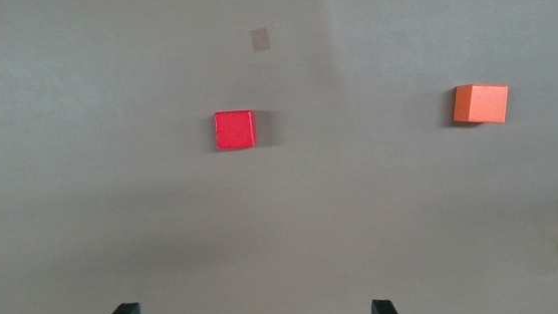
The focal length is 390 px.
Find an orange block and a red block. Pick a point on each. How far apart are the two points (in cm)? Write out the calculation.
Orange block: pixel (482, 102), depth ≈ 50.6 cm
Red block: pixel (234, 124), depth ≈ 51.5 cm
Gap across the image ≈ 32.6 cm
Depth gap = 51.5 − 50.6 = 0.9 cm
Total distance = √(gap across the image² + depth gap²) = √(32.6² + 0.9²) = 32.6 cm
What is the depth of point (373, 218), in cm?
57.5
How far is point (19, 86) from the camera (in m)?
0.549
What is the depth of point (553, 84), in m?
0.547
